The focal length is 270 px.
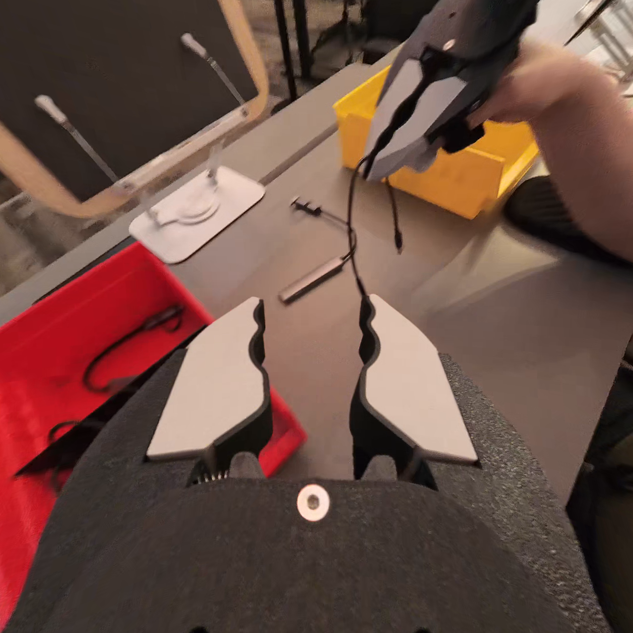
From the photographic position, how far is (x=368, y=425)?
7.1 centimetres

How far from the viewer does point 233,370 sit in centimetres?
8.3

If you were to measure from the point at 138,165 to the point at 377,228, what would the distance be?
33.6 centimetres

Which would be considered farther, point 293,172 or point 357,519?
point 293,172

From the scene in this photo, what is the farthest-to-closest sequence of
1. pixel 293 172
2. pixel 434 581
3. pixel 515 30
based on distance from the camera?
1. pixel 293 172
2. pixel 515 30
3. pixel 434 581

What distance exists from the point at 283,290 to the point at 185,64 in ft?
0.98

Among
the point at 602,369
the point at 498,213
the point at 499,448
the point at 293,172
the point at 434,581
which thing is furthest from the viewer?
the point at 293,172

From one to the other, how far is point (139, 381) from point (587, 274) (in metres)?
0.56

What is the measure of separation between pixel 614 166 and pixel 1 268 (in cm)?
253.4

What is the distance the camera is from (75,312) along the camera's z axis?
311mm

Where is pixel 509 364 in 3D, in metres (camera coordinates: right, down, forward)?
(0.224, 0.055, 0.308)

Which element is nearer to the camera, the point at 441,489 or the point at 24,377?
the point at 441,489

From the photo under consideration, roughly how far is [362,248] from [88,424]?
387 millimetres

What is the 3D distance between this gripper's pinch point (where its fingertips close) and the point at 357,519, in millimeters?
107

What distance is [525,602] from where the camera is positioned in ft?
0.13

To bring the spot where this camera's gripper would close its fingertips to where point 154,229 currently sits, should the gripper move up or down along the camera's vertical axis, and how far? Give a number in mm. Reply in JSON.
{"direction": "up", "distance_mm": 148}

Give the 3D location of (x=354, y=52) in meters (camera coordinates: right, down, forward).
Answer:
(0.348, -2.413, 2.428)

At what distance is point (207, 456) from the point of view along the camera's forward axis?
0.200 feet

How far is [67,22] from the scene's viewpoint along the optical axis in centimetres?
25.8

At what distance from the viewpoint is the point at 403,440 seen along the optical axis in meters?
0.06

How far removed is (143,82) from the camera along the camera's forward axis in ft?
1.00

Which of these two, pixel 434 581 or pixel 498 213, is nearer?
pixel 434 581

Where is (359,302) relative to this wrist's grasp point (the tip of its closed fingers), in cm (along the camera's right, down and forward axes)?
(6.0, -1.1, 22.5)

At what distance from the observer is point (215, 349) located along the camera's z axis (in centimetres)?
9.1

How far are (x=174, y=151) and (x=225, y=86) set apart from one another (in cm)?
12.0

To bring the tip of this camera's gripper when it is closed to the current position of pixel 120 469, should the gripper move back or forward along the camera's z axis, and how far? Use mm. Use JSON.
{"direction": "back", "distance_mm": 87}

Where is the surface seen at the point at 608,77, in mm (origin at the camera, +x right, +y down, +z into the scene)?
(251, -205, 228)
